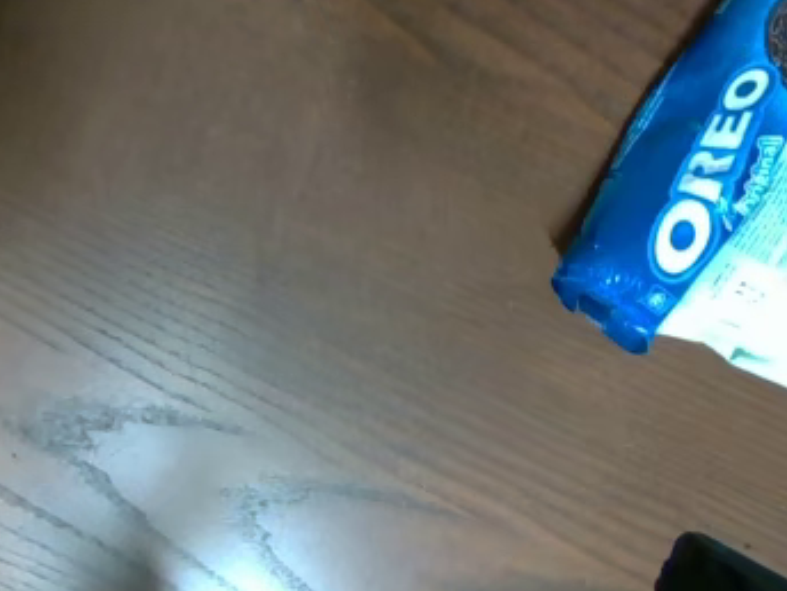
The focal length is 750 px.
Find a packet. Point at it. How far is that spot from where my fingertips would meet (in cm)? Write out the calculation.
Where the fingertips would meet: pixel (290, 574), depth ≈ 9.5 cm
Packet: pixel (696, 159), depth ≈ 28.9 cm
Ahead = object depth − fingertip depth = 28.9 − 9.5 = 19.4 cm
Right of the fingertips ≈ 15.7 cm
Down from the fingertips ≈ -9.3 cm
Distance = √(ahead² + right² + down²) = √(19.4² + 15.7² + (-9.3)²) = 26.6 cm
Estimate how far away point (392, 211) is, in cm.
32.7
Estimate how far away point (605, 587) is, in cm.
35.1
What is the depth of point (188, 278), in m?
0.331
